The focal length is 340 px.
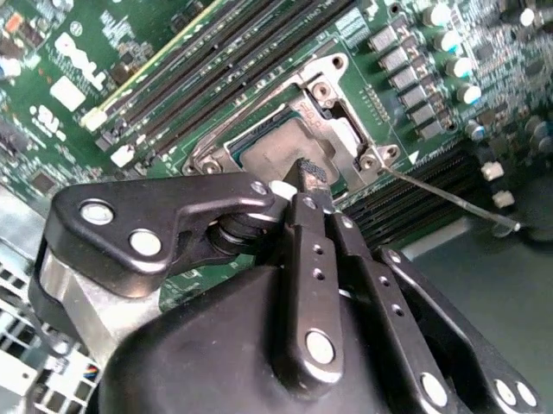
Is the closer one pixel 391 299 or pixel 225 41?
pixel 391 299

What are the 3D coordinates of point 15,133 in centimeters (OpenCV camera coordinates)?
(-13.3, -3.7, 17.3)

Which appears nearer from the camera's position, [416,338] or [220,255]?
[416,338]

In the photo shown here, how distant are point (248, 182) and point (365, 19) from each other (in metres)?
0.10

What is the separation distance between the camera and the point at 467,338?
0.09 meters

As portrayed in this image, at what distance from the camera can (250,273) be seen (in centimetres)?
8.3

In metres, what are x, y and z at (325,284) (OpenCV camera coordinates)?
(0.012, 0.019, 0.081)

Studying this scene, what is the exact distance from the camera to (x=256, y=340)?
6.6 centimetres

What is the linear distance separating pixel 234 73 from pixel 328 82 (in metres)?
0.04

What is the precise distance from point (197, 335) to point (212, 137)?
0.426 feet

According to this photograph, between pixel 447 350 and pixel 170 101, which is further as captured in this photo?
pixel 170 101

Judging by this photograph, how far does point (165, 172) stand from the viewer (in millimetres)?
188

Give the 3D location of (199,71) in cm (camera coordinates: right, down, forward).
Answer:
(-3.5, -6.2, 15.7)

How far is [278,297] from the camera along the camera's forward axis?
3.11 inches

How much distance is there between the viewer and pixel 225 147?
0.17 meters

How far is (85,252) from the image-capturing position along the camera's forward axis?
67 millimetres

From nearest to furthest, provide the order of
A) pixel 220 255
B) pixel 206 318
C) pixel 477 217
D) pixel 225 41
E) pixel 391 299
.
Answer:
pixel 206 318
pixel 391 299
pixel 220 255
pixel 225 41
pixel 477 217

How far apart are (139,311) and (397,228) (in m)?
0.17

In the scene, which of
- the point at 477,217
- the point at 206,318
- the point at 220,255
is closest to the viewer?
the point at 206,318

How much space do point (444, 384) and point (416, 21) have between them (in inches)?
5.71

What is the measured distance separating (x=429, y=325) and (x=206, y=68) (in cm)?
13.8

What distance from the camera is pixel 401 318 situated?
0.08 metres

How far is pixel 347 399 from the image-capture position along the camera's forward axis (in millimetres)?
64
